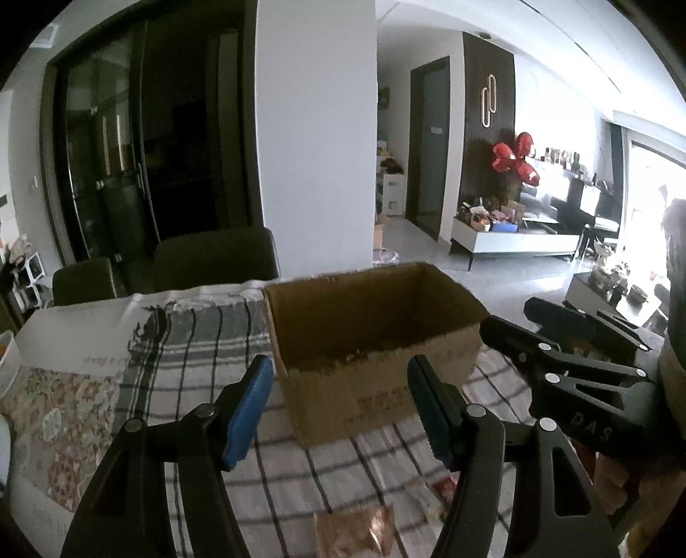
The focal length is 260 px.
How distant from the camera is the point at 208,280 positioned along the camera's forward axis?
632mm

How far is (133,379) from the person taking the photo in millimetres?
339

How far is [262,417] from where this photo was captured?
315 mm

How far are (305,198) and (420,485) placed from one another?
4.158ft

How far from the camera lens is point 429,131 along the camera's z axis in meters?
2.554

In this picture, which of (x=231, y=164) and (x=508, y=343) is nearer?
(x=508, y=343)

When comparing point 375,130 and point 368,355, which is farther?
point 375,130

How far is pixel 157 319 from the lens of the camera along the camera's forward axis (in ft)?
1.552

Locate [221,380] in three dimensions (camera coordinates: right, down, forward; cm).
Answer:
(-18.5, 13.7, 36.6)

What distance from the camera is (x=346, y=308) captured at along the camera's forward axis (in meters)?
0.358

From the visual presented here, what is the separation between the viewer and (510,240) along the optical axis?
2064mm

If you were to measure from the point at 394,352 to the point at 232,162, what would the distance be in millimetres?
1375

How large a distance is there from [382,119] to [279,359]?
431.4 centimetres

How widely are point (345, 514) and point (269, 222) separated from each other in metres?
1.282

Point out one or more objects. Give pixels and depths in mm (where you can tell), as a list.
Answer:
- plaid cloth [193,344]: 430 mm
- open cardboard box [377,386]: 236 mm
- floral mat [56,412]

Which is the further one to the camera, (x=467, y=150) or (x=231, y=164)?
(x=467, y=150)

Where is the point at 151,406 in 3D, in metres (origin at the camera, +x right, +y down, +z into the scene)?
(-0.291, 0.177, 0.304)

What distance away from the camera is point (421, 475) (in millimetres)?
242
